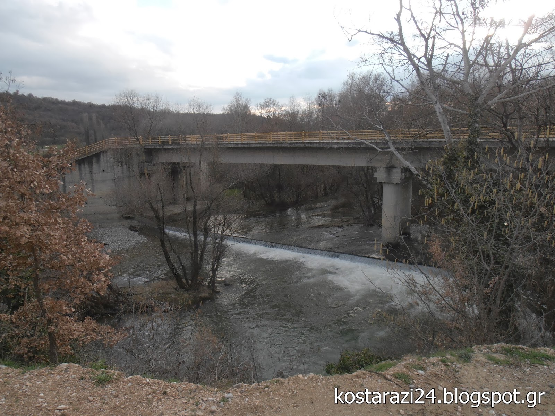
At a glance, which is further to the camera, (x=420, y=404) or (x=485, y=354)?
(x=485, y=354)

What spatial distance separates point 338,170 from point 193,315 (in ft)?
83.8

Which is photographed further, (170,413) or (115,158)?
(115,158)

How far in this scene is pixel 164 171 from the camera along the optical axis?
2853 cm

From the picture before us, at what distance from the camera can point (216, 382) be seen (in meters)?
6.68

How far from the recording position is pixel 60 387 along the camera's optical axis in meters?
5.21

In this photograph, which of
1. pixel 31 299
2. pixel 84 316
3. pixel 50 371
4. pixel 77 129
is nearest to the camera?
pixel 50 371

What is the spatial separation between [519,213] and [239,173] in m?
22.5

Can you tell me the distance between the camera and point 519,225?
647 cm

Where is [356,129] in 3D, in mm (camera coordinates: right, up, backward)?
(5594, 5570, -23891)

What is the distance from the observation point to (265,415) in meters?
4.73

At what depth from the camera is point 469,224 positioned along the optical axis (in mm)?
7672

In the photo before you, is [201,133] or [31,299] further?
[201,133]

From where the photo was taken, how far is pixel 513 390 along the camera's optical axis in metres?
5.02

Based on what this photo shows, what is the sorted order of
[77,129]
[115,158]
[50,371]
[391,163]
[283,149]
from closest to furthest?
[50,371] → [391,163] → [283,149] → [115,158] → [77,129]

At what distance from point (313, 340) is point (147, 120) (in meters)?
32.3

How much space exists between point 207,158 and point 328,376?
17.2 meters

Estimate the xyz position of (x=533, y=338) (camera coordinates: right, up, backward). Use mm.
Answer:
(5697, -2897, -7527)

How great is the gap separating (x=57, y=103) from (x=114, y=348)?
61468 mm

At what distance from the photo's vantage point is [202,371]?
7520mm

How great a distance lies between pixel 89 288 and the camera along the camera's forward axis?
6.28 m

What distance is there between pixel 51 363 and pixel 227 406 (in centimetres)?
371

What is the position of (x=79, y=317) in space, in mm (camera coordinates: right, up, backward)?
(-6547, -3603, -11180)
